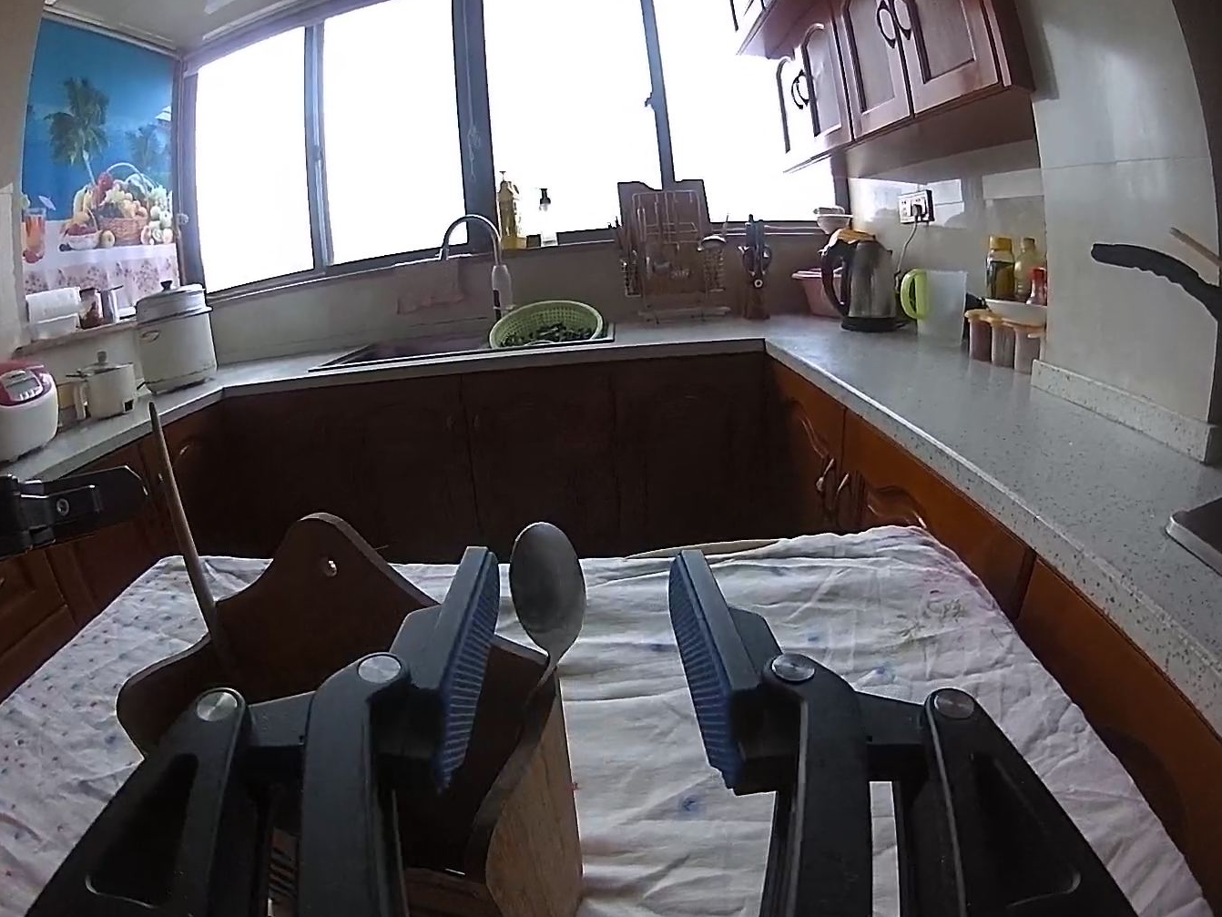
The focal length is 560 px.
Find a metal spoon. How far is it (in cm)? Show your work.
Position in the image: (548, 587)
Edge pixels: (517, 615), (585, 604)
Span in the image = sqrt((585 - 517)^2 + (615 - 604)^2) = 69 px
Physical span: about 1.9 cm
Depth = focal length * physical span / span in the image = 560 * 1.9 / 69 = 15.4 cm
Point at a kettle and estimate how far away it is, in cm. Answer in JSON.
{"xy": [867, 303], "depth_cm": 121.2}
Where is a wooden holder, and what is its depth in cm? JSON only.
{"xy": [493, 850], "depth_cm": 9.8}
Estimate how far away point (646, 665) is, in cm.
33.4
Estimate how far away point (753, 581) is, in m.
0.40
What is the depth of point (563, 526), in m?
1.37
